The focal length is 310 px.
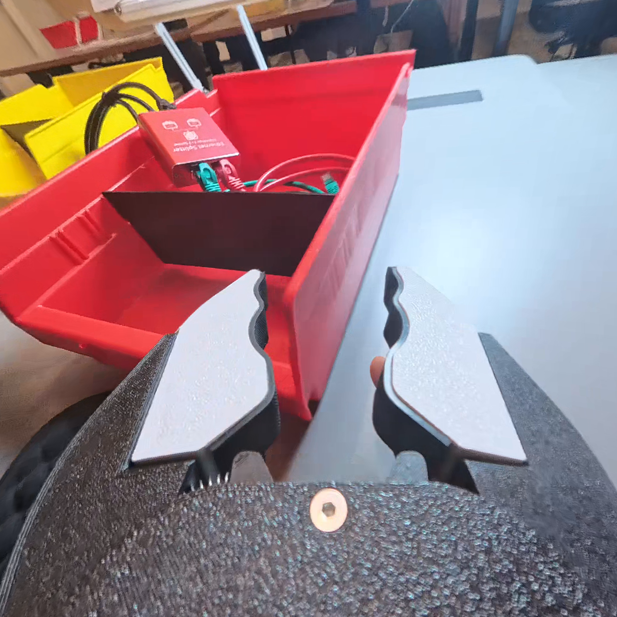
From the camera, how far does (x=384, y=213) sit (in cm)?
28.3

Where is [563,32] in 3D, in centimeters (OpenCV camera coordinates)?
(135.4, -147.5, 147.6)

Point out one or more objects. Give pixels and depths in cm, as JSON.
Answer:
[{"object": "switch", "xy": [187, 144], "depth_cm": 25.0}, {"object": "red bin", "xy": [331, 262], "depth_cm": 14.3}, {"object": "black divider", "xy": [223, 230], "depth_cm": 22.4}]

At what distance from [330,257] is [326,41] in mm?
1822

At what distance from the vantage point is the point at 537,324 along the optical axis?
186 millimetres

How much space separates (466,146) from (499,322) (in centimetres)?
24.4

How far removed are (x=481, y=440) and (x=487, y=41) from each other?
3.170 m

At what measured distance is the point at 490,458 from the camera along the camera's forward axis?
0.060 meters

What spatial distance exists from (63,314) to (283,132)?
0.261 m

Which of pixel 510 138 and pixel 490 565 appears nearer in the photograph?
pixel 490 565

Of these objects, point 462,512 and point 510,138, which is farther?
point 510,138

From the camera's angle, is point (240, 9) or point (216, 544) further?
point (240, 9)

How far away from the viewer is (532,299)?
0.197m

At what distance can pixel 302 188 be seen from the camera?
306 millimetres

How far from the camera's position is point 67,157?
0.356 m

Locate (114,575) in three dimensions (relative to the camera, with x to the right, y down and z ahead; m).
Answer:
(-0.026, 0.036, 0.047)

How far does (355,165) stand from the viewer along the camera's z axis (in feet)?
0.505

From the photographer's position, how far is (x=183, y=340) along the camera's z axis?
9.2 cm
